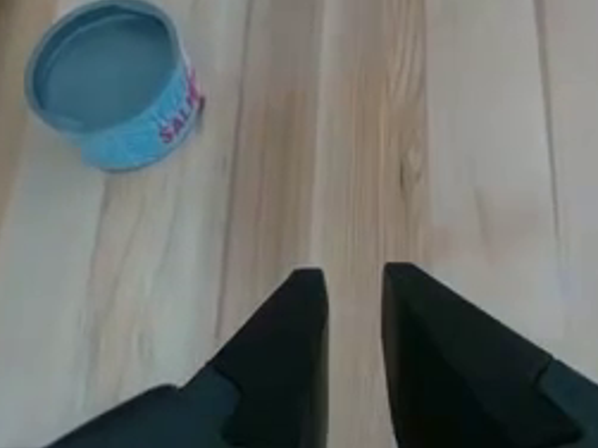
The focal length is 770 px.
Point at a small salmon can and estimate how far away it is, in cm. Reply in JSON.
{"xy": [115, 94], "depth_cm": 31.3}
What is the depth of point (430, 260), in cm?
27.9
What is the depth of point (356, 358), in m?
0.269
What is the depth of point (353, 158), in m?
0.305
